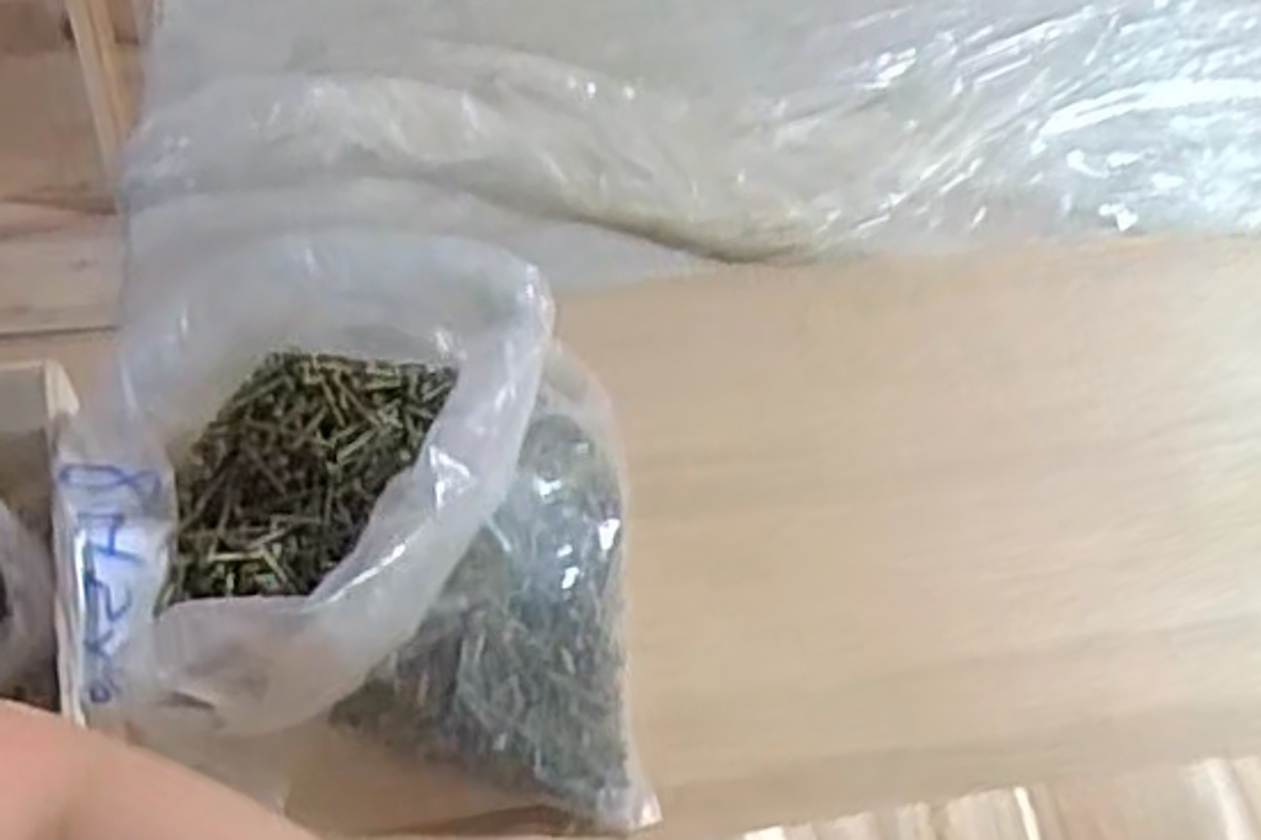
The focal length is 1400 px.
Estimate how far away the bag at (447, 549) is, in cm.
53.8
